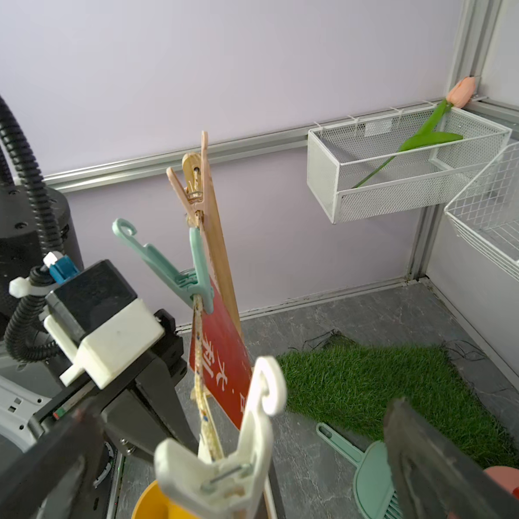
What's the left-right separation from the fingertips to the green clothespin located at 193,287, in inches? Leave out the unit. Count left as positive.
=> +1.1
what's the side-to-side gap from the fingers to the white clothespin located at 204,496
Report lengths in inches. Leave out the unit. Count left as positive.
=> +0.4
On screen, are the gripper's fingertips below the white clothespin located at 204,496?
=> no
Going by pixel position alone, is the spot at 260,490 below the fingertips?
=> yes
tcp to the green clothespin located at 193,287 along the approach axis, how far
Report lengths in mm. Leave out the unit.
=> 75
